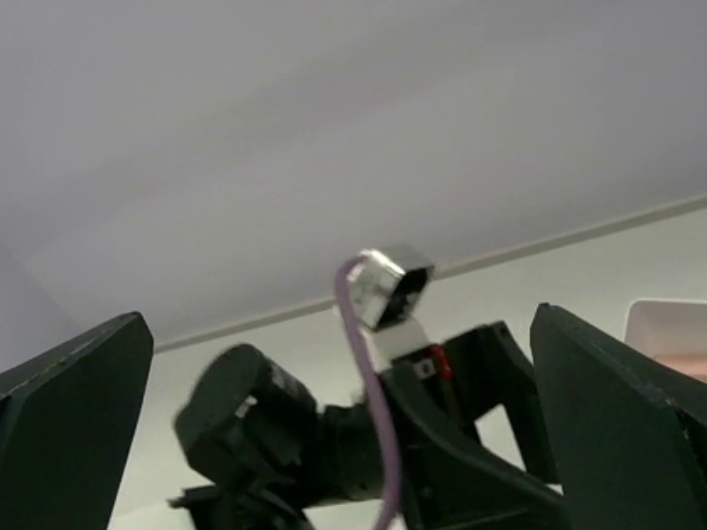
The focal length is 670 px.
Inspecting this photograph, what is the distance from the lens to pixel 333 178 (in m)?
0.801

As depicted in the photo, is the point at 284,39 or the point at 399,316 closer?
the point at 399,316

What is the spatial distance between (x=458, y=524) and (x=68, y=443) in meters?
0.223

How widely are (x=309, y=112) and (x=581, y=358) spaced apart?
2.180ft

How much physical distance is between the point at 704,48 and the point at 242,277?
627 millimetres

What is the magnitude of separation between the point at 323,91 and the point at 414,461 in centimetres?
51.6

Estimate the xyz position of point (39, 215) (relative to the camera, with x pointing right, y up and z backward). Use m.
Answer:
(-0.437, 0.070, -0.927)

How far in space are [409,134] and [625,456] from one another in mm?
669

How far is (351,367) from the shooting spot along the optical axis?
0.757 m

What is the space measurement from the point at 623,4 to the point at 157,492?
695mm

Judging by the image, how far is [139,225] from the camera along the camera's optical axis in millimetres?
908

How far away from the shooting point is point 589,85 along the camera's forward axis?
66.3 centimetres

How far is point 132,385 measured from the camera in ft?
0.458

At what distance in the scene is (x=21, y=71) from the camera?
0.777 metres

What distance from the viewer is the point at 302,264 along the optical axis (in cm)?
90.0

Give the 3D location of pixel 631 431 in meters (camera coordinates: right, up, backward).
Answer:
(0.040, -0.024, -0.095)

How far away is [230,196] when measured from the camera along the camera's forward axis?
0.847m

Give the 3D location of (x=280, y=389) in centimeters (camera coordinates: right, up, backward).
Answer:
(-3.9, -6.6, -36.0)

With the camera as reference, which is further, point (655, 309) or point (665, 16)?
point (665, 16)

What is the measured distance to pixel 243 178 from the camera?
82.5 centimetres

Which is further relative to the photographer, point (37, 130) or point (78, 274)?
point (78, 274)

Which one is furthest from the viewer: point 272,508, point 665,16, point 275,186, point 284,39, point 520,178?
point 275,186

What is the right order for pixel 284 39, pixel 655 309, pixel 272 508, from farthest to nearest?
pixel 284 39 > pixel 655 309 > pixel 272 508
